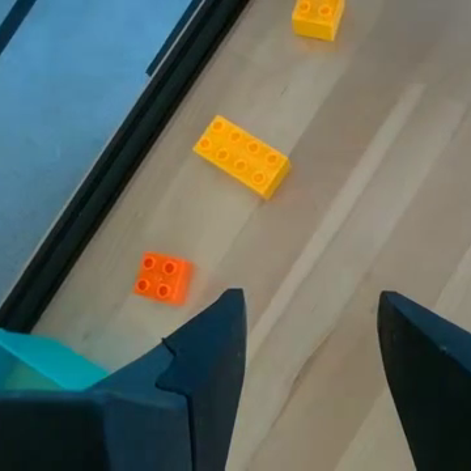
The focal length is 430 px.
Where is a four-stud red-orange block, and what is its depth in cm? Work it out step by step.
Position in the image: (164, 274)
Edges: (139, 272), (187, 284)
Size in the image = sqrt((187 - 139)^2 + (284 - 272)^2) = 49 px
True size: about 3.6 cm
Depth = focal length * true size / size in the image = 430 * 3.6 / 49 = 31.6 cm
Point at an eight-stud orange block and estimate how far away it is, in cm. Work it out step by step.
Position in the image: (237, 152)
Edges: (205, 131), (281, 181)
Size in the image = sqrt((281 - 205)^2 + (181 - 131)^2) = 91 px
True size: about 6.8 cm
Depth = focal length * true size / size in the image = 430 * 6.8 / 91 = 32.1 cm
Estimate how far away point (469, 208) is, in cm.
29.0
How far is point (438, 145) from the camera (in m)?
0.302
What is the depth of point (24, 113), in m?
1.324
